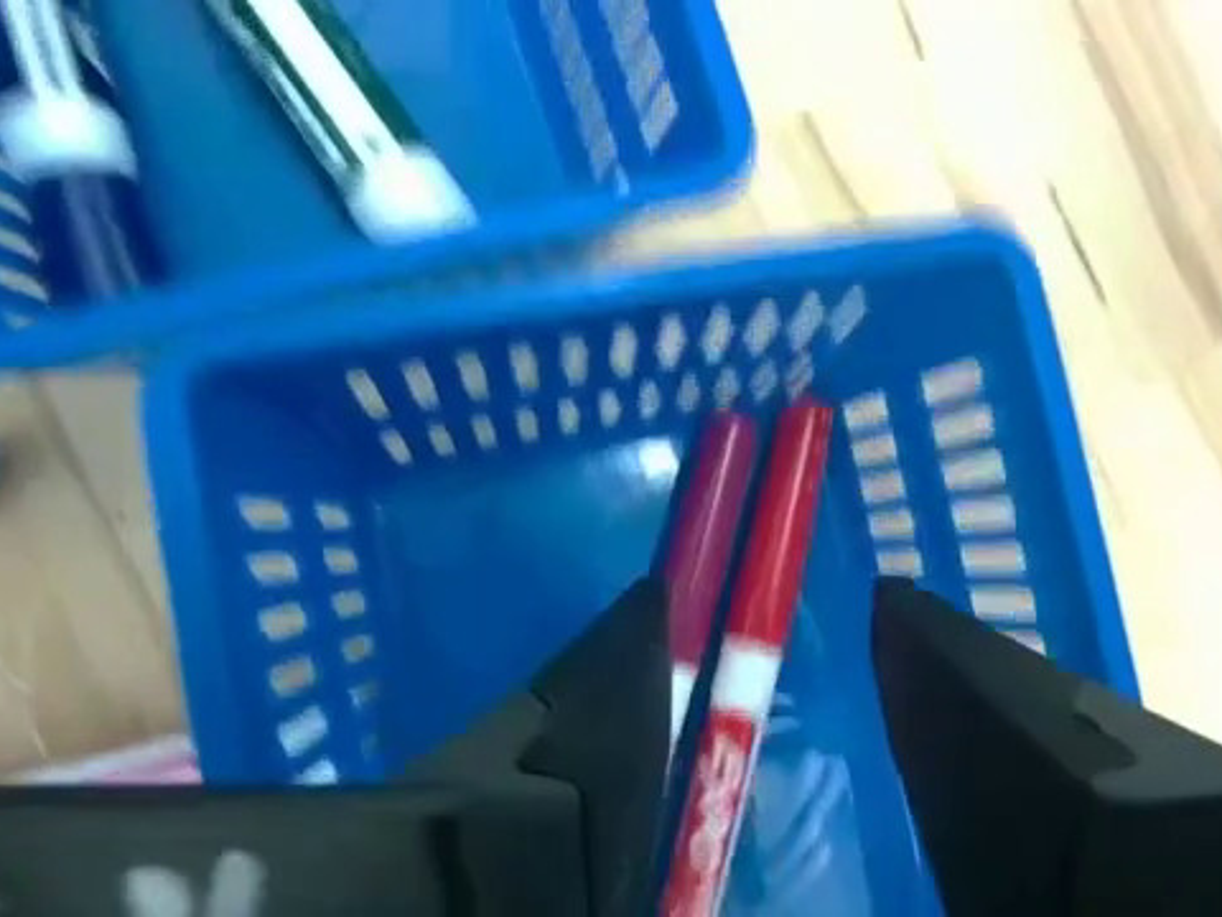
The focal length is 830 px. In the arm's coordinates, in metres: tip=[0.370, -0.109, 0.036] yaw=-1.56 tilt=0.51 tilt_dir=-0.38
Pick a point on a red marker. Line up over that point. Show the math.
Red marker: pixel (749, 612)
Spot straight below the gripper: (708, 593)
Offset right in the image ≈ 0.007 m
Offset up in the image ≈ -0.003 m
Image right, in the arm's axes = (cos(yaw), sin(yaw)) = (cos(-1.56), sin(-1.56)) = (0.011, -1.000)
Image up, in the arm's axes = (-sin(yaw), cos(yaw)) = (1.000, 0.011)
Move = offset right · image right + offset up · image up = 0.007 · (0.011, -1.000) + (-0.003) · (1.000, 0.011) = (-0.003, -0.007) m
Target = tip + move = (0.370, -0.109) + (-0.003, -0.007) = (0.367, -0.116) m
Length of the move = √((-0.003)² + (-0.007)²) = 0.008 m
Lined up before the move (within 0.02 m)? 0.008 < 0.02, so yes
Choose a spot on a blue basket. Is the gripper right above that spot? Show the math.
Blue basket: pixel (994, 383)
Spot straight below the gripper: (708, 593)
Offset right in the image ≈ 0.033 m
Offset up in the image ≈ 0.032 m
Image right, in the arm's axes = (cos(yaw), sin(yaw)) = (cos(-1.56), sin(-1.56)) = (0.011, -1.000)
Image up, in the arm's axes = (-sin(yaw), cos(yaw)) = (1.000, 0.011)
Move = offset right · image right + offset up · image up = 0.033 · (0.011, -1.000) + 0.032 · (1.000, 0.011) = (0.032, -0.033) m
Target = tip + move = (0.370, -0.109) + (0.032, -0.033) = (0.402, -0.142) m
Length of the move = √(0.032² + (-0.033)²) = 0.046 m
Lined up (within 0.02 m)? 0.046 ≥ 0.02, so no
